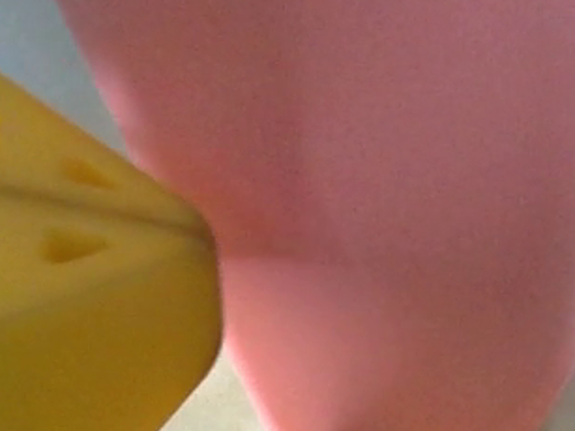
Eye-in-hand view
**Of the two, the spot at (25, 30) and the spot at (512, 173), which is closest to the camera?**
The spot at (512, 173).

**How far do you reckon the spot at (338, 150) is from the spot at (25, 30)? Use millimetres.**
56 millimeters.

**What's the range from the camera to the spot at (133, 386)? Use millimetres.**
68 millimeters.

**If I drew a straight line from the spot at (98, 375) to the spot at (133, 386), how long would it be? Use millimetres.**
5 millimeters.

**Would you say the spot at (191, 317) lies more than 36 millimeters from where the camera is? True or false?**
True.

